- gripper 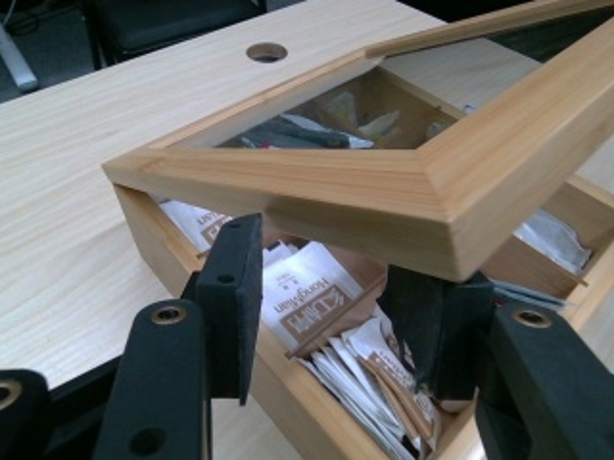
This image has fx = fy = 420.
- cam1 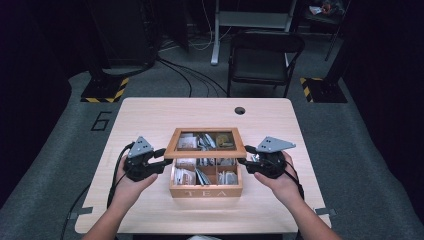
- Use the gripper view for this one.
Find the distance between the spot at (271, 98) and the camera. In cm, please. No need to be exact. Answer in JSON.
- {"answer_cm": 29}
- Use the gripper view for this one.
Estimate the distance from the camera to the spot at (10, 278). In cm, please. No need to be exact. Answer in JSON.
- {"answer_cm": 28}
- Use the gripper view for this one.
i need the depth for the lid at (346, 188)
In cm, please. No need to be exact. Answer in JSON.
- {"answer_cm": 9}
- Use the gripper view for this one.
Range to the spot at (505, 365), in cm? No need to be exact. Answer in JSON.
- {"answer_cm": 7}
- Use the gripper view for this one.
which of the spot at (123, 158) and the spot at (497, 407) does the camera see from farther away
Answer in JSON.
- {"answer": "spot at (123, 158)"}
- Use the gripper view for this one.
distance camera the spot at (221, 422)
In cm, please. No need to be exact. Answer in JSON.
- {"answer_cm": 23}
